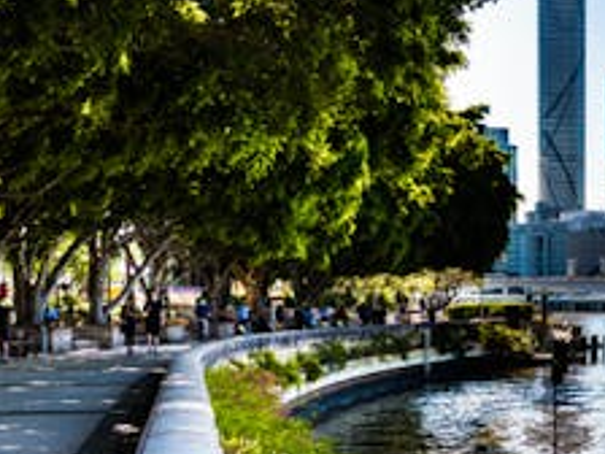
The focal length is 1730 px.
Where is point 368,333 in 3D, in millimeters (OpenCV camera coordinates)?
(2492, 3997, 65084)

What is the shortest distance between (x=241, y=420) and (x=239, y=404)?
429cm

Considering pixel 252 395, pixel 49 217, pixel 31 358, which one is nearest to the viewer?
pixel 252 395

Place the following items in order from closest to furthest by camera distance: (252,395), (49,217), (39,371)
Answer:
(252,395) → (39,371) → (49,217)

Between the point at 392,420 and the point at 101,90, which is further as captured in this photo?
the point at 392,420

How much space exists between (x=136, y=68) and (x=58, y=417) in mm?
11047

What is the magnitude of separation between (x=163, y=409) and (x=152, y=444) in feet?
12.2

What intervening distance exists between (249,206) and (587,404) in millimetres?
13160

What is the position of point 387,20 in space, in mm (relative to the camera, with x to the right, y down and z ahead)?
(1248, -3031, 25389)

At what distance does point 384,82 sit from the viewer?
91.2ft

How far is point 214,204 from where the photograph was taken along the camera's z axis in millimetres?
49380

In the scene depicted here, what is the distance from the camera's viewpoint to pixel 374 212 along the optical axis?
2485 inches

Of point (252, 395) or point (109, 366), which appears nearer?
point (252, 395)

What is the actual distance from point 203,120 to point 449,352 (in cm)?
4205

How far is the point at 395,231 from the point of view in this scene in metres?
70.0

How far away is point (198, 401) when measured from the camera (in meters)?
18.1

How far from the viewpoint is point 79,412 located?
2432 cm

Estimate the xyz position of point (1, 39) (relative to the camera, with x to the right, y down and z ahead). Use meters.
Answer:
(-4.31, -2.71, 25.46)

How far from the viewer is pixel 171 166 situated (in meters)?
40.6

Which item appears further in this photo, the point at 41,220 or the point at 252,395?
the point at 41,220

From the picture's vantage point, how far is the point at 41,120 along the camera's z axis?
36.2 meters

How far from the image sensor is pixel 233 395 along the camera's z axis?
2714 centimetres

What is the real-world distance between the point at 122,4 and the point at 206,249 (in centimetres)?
4787
